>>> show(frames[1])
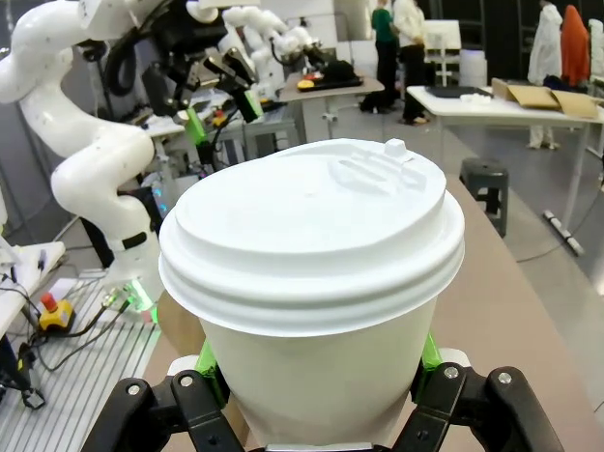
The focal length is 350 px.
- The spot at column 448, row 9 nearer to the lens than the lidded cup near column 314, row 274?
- No.
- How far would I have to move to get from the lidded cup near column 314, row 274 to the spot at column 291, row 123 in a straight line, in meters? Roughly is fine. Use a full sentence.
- In the real scene, the lidded cup near column 314, row 274 and the spot at column 291, row 123 are separated by 2.1 m, point to point.
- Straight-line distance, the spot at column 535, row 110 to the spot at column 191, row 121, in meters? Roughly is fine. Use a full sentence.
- The distance separating the spot at column 535, row 110 and the spot at column 191, row 121 is roughly 1.6 m.
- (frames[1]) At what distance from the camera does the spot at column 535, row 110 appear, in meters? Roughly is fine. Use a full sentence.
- The camera sees the spot at column 535, row 110 at a depth of 1.3 m.
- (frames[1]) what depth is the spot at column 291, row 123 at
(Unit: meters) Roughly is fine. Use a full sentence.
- The spot at column 291, row 123 appears at a camera distance of 2.1 m.
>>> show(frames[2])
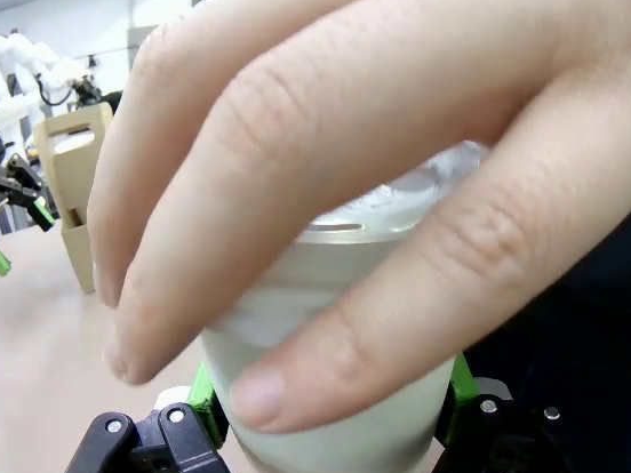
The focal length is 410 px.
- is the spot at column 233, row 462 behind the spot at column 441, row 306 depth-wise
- Yes.
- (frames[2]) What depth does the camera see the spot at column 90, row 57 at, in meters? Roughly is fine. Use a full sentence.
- From the lens, the spot at column 90, row 57 is about 5.1 m away.
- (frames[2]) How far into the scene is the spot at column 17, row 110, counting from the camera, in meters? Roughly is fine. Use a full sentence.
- The scene depth at the spot at column 17, row 110 is 0.3 m.
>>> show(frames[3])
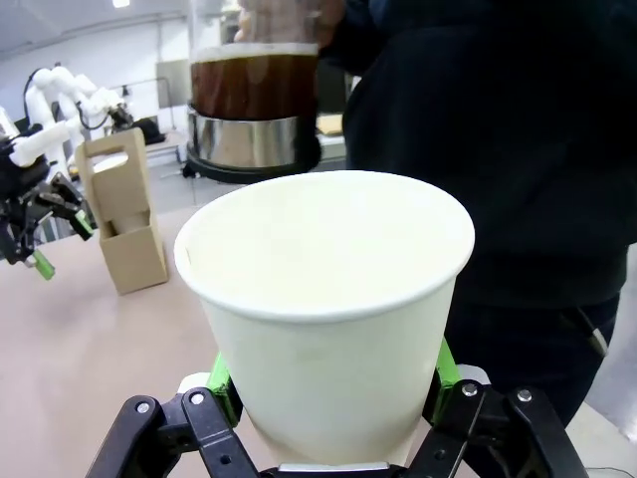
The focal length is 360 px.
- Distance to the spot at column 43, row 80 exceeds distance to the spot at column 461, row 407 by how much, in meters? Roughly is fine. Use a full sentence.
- The offset in depth of the spot at column 43, row 80 relative to the spot at column 461, row 407 is 1.3 m.
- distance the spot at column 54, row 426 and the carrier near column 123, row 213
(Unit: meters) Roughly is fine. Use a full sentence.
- A string stretched from the spot at column 54, row 426 to the carrier near column 123, row 213 would measure 0.4 m.
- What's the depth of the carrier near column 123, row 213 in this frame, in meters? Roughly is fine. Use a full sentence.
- Measured from the camera, the carrier near column 123, row 213 is 0.5 m away.
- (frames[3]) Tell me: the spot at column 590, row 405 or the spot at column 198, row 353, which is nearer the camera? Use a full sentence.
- Comparing the spot at column 590, row 405 with the spot at column 198, row 353, the nearer to the camera is the spot at column 198, row 353.
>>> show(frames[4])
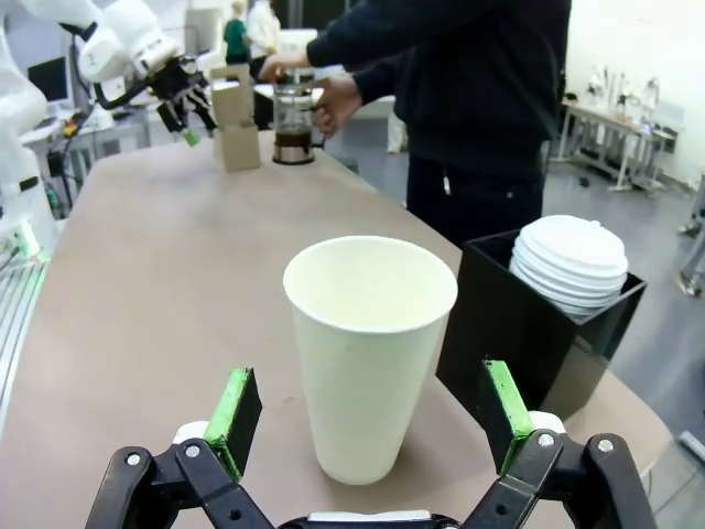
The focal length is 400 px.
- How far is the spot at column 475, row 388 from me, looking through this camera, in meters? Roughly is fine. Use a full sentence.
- The distance from the camera to the spot at column 475, row 388 is 0.3 m.
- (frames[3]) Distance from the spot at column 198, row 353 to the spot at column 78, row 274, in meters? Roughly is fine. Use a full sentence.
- distance from the spot at column 78, row 274 to the spot at column 198, row 353 is roughly 0.4 m
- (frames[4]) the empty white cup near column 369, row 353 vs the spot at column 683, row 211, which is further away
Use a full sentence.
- Checking the empty white cup near column 369, row 353 against the spot at column 683, row 211, the farther from the camera turns out to be the spot at column 683, row 211.
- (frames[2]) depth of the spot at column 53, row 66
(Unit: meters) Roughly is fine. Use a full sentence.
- The distance between the camera and the spot at column 53, row 66 comes out to 1.8 m.
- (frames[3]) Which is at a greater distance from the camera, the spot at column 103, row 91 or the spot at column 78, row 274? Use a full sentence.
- Given the spot at column 103, row 91 and the spot at column 78, row 274, the farther one from the lens is the spot at column 103, row 91.
